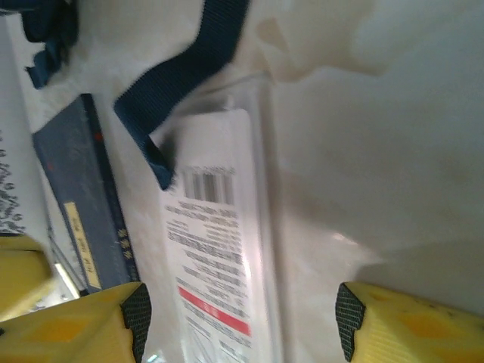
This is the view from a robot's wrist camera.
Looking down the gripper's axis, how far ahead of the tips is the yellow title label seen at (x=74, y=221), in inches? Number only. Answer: 7
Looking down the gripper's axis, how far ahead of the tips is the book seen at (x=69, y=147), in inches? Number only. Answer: 7
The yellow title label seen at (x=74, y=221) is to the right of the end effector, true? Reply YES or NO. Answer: NO
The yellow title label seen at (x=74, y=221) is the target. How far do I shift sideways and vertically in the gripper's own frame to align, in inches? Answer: 7 left / 4 down
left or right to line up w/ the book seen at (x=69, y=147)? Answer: left
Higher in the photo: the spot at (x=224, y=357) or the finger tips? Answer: the finger tips
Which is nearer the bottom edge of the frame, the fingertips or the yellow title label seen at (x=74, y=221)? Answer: the fingertips
